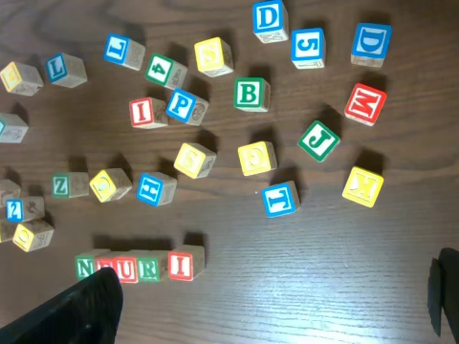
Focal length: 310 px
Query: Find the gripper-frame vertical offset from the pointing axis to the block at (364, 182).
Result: down 5.8 cm
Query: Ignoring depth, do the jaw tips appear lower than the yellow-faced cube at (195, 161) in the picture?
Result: yep
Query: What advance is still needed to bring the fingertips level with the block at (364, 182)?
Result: approx. 18.5 cm
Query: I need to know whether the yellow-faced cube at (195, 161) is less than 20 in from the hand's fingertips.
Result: yep
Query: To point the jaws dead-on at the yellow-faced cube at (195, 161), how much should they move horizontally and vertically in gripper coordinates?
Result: left 8.0 cm, down 5.9 cm
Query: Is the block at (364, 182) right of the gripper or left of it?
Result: right
